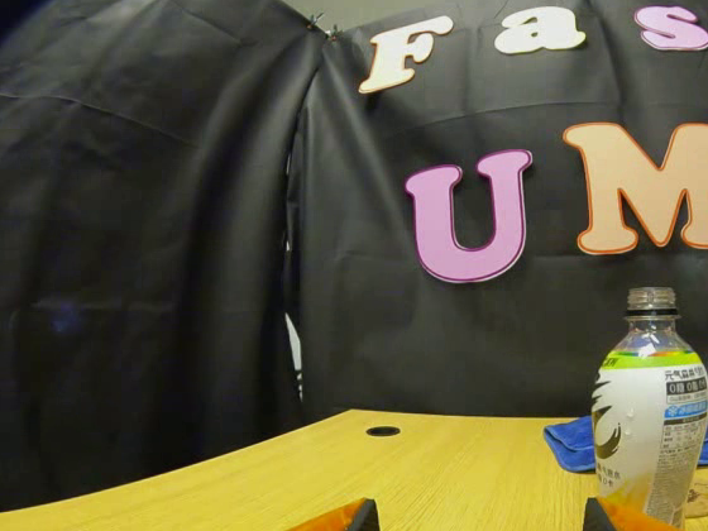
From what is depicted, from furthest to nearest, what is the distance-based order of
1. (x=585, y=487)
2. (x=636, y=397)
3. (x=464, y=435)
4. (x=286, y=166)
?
(x=286, y=166) > (x=464, y=435) > (x=585, y=487) > (x=636, y=397)

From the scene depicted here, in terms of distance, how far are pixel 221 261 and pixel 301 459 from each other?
0.63m

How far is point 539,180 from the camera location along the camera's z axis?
0.84 meters

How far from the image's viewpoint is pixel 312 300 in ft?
3.49

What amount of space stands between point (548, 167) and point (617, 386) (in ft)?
2.67

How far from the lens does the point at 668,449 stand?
0.424 ft

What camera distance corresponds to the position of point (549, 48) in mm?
897

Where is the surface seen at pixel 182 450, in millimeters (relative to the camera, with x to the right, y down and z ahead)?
(-433, 441, 793)

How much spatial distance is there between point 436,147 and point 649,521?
41.68 inches

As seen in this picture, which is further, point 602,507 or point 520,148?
point 520,148

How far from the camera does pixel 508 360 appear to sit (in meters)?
0.81

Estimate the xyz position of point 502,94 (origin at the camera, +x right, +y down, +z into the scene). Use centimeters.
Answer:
(34.7, -53.2, 94.3)

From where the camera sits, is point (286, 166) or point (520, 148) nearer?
point (520, 148)

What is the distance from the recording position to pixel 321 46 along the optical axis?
144.1 cm

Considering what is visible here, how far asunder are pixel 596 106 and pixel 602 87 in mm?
76

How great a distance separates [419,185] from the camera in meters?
1.03

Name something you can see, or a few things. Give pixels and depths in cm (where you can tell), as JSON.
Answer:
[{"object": "water bottle", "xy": [650, 407]}, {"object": "table", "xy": [460, 473], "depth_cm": 41.6}]

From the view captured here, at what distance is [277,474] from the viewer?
1.533 ft
